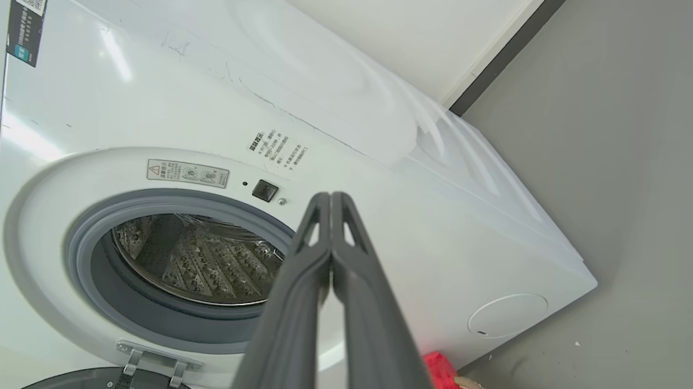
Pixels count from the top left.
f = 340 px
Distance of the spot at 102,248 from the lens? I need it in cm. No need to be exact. 46 cm
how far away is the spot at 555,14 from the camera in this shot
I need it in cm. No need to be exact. 80 cm
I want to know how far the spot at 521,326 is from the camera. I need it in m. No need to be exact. 0.53 m
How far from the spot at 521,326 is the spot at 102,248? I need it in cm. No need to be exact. 63 cm
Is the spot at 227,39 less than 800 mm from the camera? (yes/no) Yes
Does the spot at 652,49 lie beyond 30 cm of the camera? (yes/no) Yes
